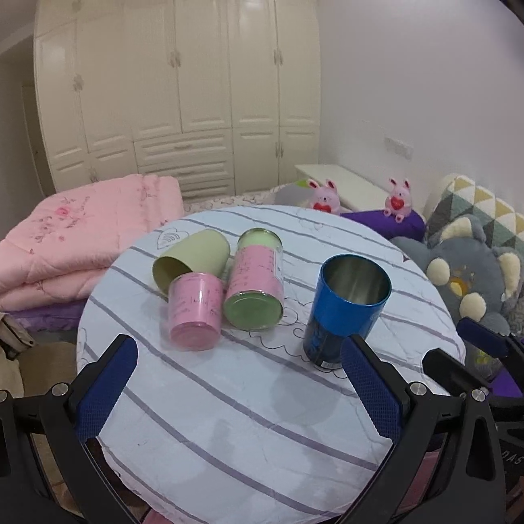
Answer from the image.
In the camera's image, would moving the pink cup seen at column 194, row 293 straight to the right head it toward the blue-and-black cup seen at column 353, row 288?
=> yes
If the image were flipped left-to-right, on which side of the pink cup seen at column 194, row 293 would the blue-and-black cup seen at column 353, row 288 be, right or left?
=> left
